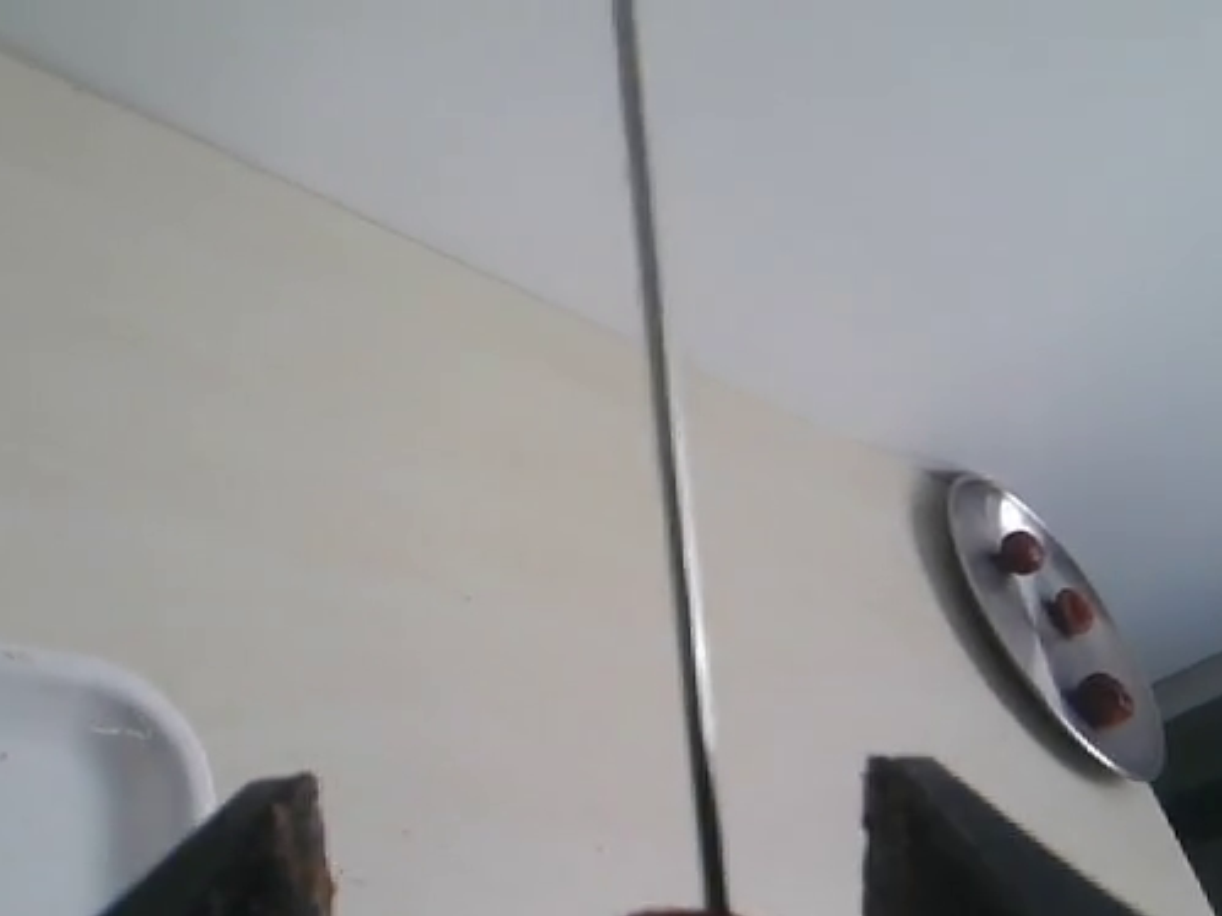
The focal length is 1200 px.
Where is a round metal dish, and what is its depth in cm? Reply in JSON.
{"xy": [1049, 660], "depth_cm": 74.3}
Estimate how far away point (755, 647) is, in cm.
50.3
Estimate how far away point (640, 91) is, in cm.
45.0
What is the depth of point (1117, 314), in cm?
66.2
